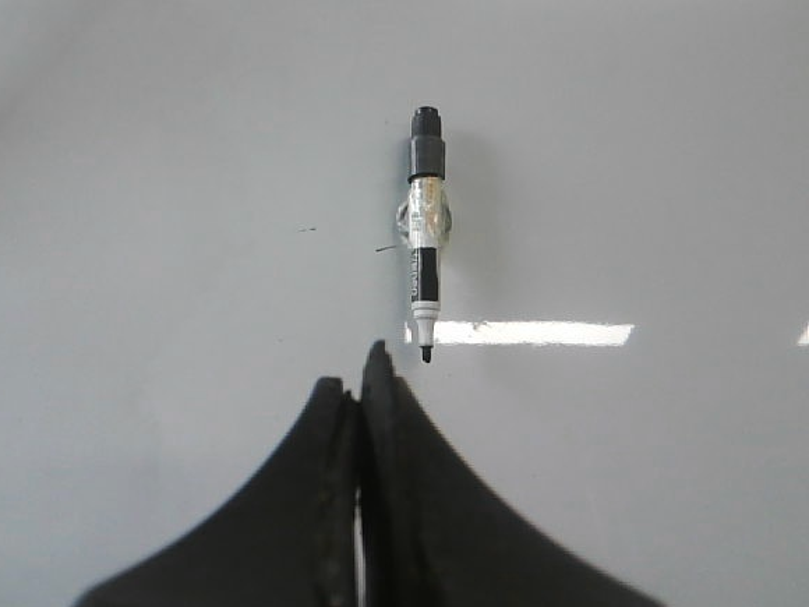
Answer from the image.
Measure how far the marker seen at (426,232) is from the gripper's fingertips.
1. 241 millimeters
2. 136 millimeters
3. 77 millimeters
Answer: 1
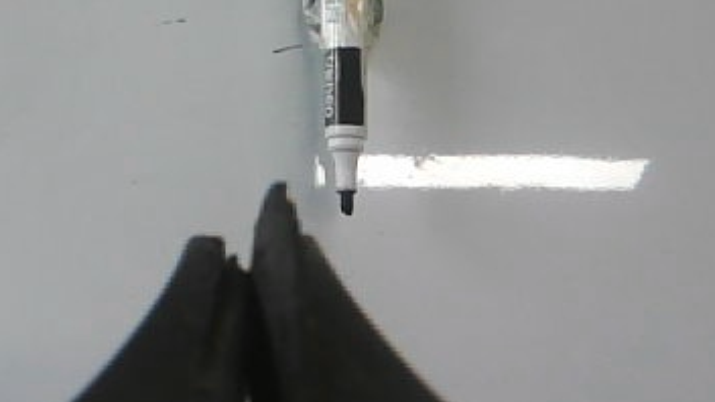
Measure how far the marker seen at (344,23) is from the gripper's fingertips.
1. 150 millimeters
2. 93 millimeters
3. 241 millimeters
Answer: 3
